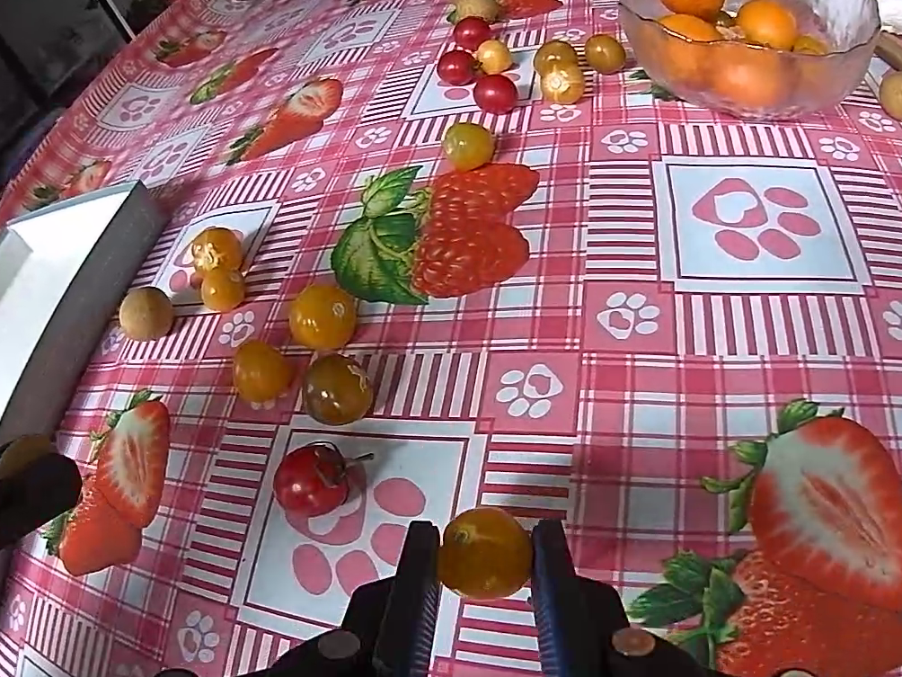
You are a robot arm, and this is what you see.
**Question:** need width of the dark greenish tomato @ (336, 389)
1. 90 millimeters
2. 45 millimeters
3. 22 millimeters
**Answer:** 3

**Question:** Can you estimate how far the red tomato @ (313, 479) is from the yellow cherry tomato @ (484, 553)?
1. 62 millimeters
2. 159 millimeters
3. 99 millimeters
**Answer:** 1

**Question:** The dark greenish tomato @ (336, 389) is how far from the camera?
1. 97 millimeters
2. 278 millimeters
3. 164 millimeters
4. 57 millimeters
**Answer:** 3

